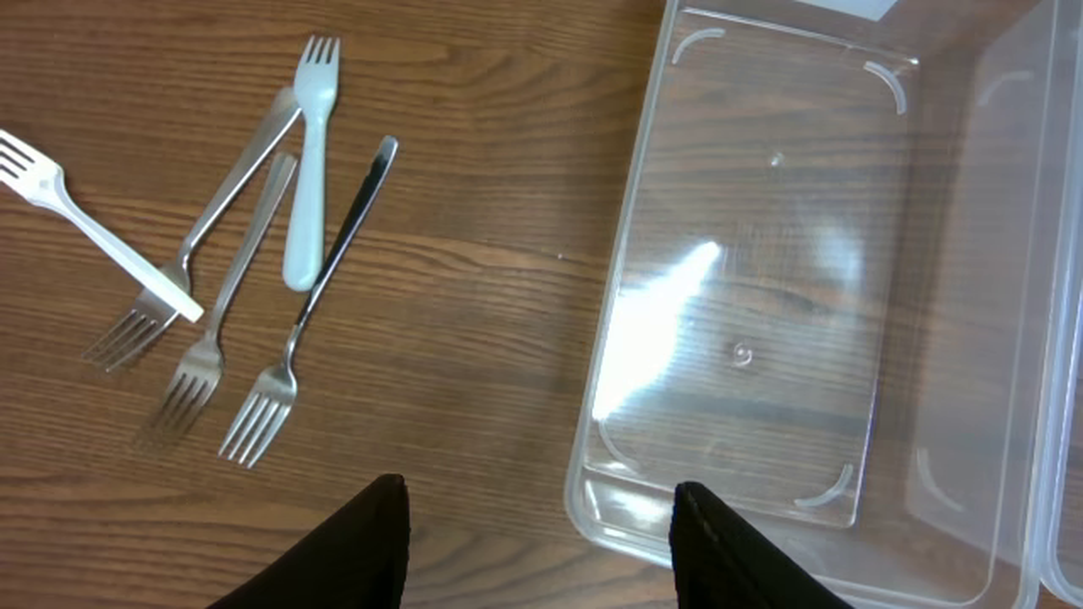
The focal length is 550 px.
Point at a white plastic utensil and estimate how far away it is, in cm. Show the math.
Position in the image: (317, 68)
Edge pixels: (298, 290), (319, 37)
Size in the image = sqrt((319 - 298)^2 + (290 - 37)^2) = 254 px
Physical size: about 15.7 cm
Depth = focal length * physical size / size in the image = 550 * 15.7 / 254 = 34.0 cm
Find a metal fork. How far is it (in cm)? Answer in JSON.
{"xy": [273, 396], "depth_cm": 30.8}
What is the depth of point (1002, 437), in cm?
23.7
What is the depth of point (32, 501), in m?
0.298
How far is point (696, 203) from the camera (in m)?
0.327
